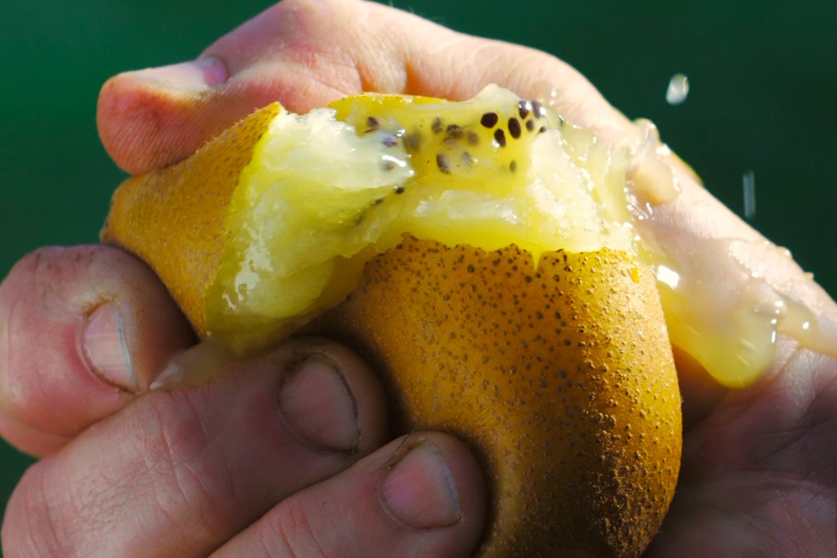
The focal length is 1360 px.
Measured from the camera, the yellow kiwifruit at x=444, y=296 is 7 inches away.
